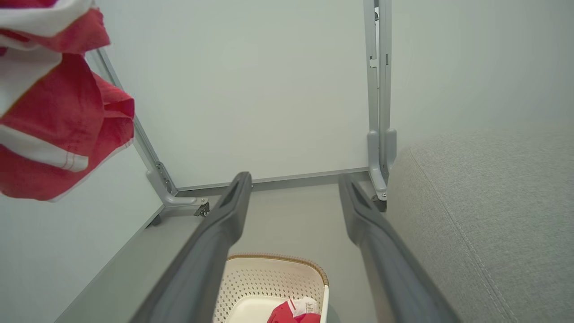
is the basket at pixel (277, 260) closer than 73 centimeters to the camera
yep
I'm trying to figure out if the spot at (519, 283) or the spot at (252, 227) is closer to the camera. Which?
the spot at (519, 283)
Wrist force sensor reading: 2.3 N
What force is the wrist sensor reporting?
2.3 N
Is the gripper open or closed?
The gripper is open, with a gap between its two fingers.
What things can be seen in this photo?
There is red and white fabric, a perforated basket with some cloth in it, a light grey upholstered piece, pale panels with metal supports, and two gripper fingers.
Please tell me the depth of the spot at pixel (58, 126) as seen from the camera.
approximately 16.5 centimeters
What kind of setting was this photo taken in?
It is an indoor space with a plain grey floor and pale partition panels.
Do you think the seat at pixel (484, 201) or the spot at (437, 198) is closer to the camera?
the seat at pixel (484, 201)
